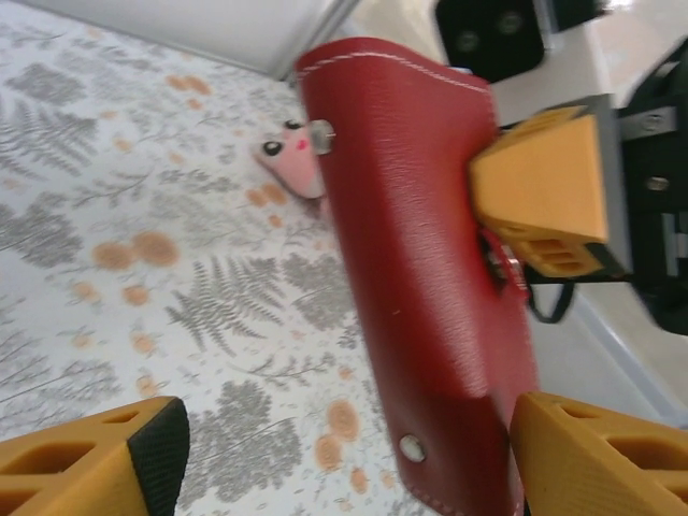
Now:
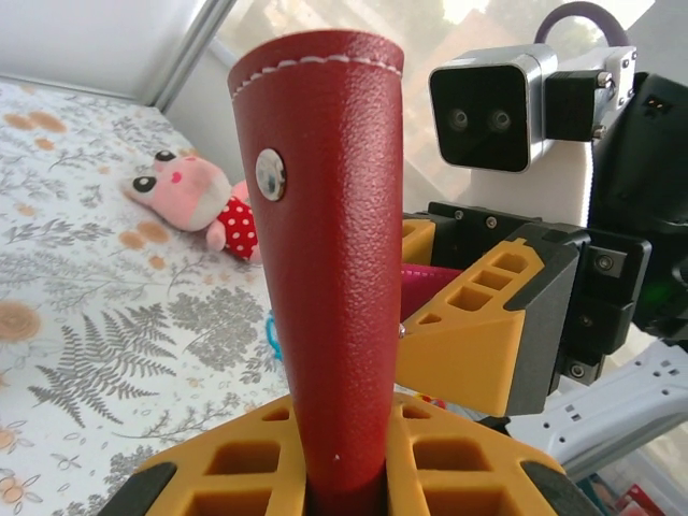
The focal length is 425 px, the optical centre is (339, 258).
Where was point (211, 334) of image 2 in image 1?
[316, 296]
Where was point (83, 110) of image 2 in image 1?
[226, 78]
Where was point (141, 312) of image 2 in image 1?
[258, 263]
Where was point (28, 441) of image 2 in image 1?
[162, 352]
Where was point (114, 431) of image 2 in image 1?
[228, 361]
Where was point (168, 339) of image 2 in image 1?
[278, 291]
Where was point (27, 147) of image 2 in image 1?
[180, 105]
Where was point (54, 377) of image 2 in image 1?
[185, 304]
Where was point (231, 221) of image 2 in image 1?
hidden
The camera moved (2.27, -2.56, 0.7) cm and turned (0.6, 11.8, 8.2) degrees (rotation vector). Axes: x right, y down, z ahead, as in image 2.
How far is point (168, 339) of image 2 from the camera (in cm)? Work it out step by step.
In image 1: (278, 291)
Lens distortion: small
Without the rotation = (278, 291) rotated by (-0.6, -11.8, -8.2) degrees = (191, 313)
Shift in y = 313 - 339 = -26 px
Pixels from centre = 313 - 258 = 55 px
Depth = (focal length × move down - pixels from centre × move ahead) / shift = (425 × (-2.56) - 55 × 0.7) / (-26) = (-1088 - 38.5) / (-26) = -1126.5 / (-26) = 43.3 cm
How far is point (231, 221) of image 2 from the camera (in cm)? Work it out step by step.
In image 1: hidden, so can't triangulate
Estimated depth ≈ 57.9 cm
